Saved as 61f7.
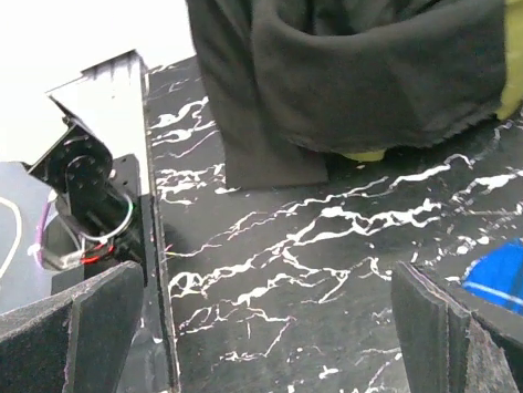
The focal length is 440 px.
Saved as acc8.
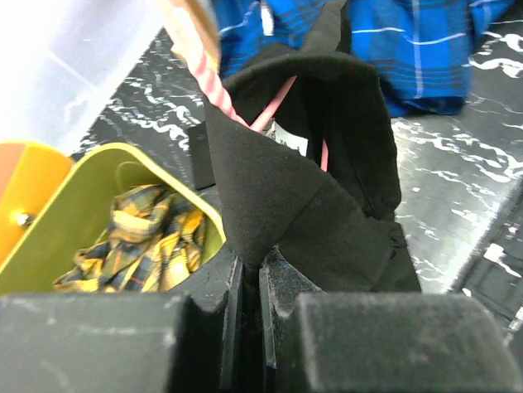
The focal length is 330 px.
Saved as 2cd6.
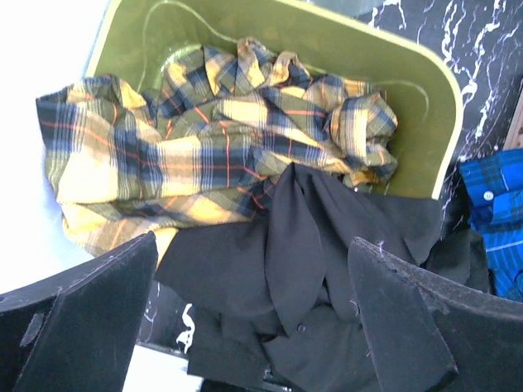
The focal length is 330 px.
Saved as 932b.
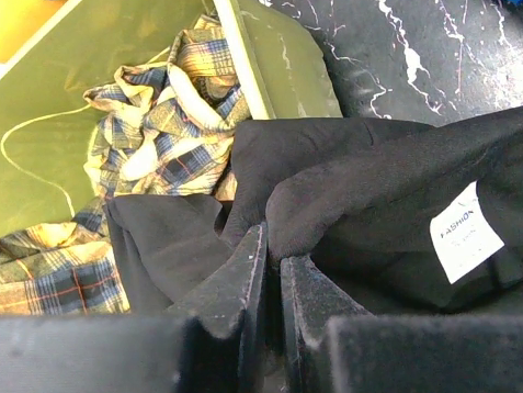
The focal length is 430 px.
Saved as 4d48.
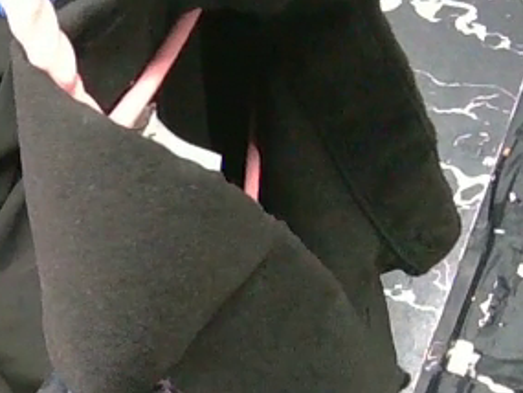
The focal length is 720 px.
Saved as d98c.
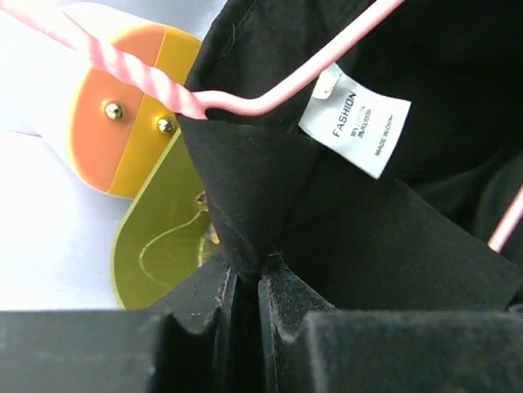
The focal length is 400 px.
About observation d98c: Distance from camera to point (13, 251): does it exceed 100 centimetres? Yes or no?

No

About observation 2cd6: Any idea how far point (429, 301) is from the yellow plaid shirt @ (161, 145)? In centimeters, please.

roughly 39.2 centimetres

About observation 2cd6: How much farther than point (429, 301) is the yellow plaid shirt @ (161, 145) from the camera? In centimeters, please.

34.1 centimetres, approximately.

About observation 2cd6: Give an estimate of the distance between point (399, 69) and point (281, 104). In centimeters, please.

My estimate is 14.6 centimetres.

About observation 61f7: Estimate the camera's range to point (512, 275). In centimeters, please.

30.9 centimetres.

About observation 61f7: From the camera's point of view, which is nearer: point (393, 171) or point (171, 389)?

It's point (171, 389).

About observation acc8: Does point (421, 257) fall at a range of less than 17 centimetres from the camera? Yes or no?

No

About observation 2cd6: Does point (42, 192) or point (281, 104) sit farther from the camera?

point (281, 104)

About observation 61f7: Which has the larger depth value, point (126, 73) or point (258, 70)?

Point (126, 73) is the farther one.

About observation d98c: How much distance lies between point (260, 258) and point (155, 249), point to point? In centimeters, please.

About 47.0 centimetres.

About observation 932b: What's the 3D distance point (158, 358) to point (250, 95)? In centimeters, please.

Approximately 21.0 centimetres.

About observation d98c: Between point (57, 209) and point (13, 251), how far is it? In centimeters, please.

approx 10.4 centimetres

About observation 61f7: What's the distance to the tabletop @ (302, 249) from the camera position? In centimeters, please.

Around 42.9 centimetres.

